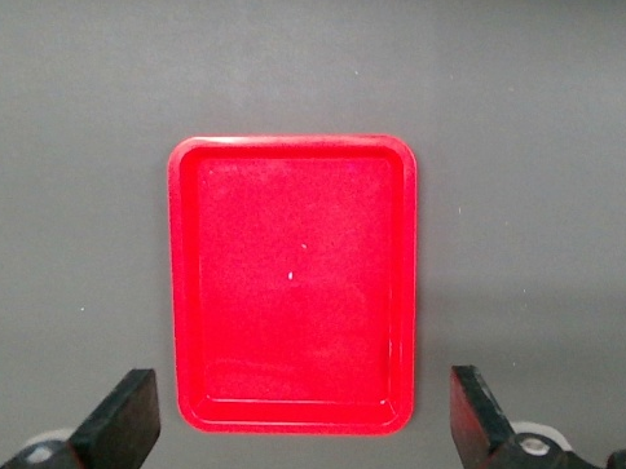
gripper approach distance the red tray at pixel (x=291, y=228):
0.399 meters.
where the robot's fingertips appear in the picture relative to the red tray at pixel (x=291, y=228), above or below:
Below.
